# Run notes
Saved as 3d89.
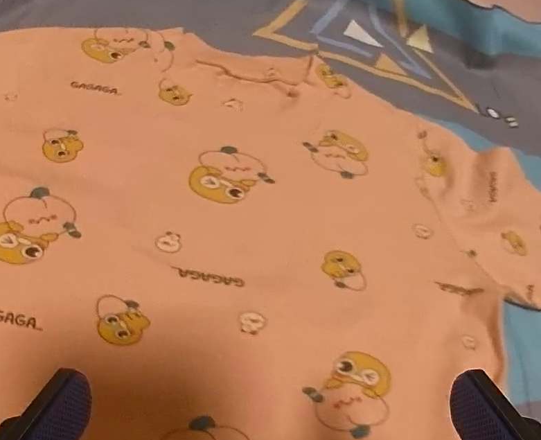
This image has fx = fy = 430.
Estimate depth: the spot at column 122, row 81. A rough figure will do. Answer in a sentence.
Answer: It's roughly 260 millimeters from the lens.
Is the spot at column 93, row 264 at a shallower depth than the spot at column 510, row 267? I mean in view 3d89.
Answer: yes
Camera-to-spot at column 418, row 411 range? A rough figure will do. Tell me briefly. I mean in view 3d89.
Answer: Close to 194 millimeters.
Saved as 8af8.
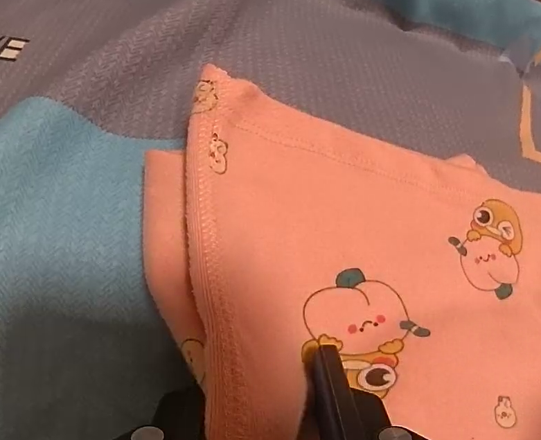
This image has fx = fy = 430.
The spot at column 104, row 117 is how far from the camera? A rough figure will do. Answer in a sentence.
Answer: It's about 149 millimeters away.
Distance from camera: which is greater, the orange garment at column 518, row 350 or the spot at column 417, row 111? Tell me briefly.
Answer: Probably the spot at column 417, row 111.
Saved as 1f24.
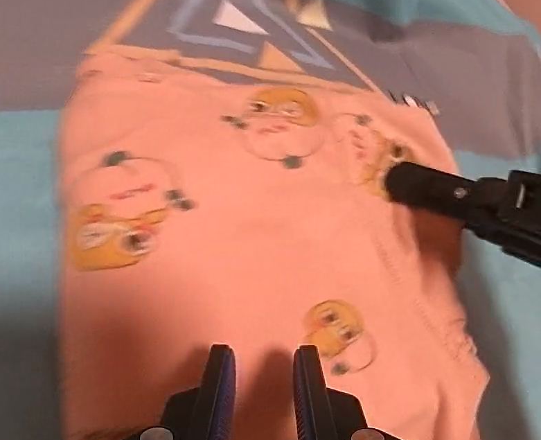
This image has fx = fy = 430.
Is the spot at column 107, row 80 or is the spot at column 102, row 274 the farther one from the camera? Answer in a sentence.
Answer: The spot at column 107, row 80 is deeper.
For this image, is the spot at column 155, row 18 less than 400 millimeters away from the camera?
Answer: yes
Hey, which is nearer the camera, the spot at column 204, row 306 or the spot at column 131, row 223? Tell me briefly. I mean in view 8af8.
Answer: The spot at column 204, row 306.
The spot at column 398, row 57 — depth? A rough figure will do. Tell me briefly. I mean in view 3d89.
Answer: 409 millimeters, roughly.
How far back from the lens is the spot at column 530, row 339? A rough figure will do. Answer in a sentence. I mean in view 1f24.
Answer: It's roughly 267 millimeters from the lens.
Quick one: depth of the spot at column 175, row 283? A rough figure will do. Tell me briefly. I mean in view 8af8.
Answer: Looks like 119 millimeters.
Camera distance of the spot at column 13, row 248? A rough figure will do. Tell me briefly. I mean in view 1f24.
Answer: Estimated at 150 millimeters.
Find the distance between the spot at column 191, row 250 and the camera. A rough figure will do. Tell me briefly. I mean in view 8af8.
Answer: 120 millimeters, roughly.
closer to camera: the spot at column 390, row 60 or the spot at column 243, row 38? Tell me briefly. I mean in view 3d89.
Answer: Closer: the spot at column 243, row 38
